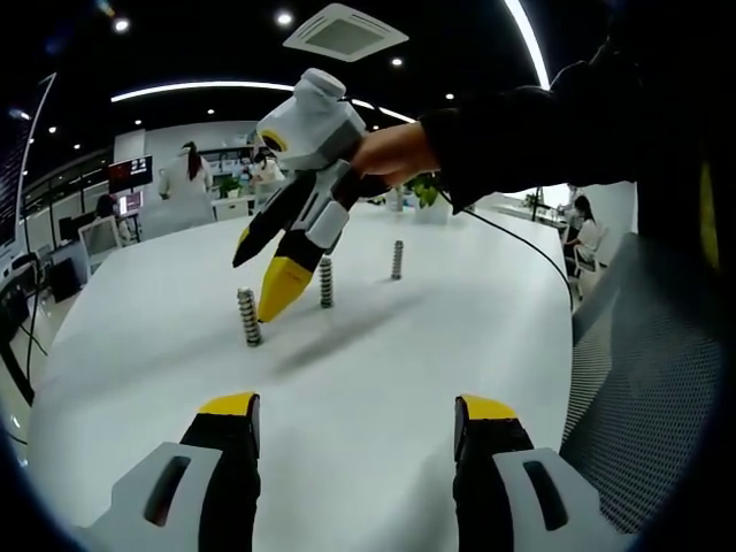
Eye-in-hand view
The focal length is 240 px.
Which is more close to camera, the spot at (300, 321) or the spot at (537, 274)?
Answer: spot at (300, 321)
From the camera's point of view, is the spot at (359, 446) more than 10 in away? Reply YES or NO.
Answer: NO.
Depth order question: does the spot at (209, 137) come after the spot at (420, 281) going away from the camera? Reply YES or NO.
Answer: YES.
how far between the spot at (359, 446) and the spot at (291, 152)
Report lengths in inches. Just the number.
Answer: 8.6
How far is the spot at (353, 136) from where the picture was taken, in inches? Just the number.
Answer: 6.8
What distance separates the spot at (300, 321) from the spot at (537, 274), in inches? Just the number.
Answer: 18.6
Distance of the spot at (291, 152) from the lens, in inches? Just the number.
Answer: 6.6
